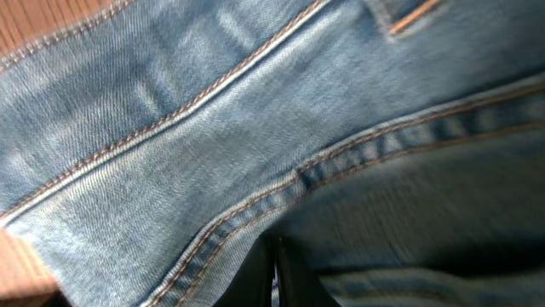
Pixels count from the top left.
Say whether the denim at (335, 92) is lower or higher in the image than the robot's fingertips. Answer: higher
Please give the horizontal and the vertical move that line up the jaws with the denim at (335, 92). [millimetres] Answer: 25 right, then 45 up
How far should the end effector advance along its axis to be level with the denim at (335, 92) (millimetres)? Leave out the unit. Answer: 41
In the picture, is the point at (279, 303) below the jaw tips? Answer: yes
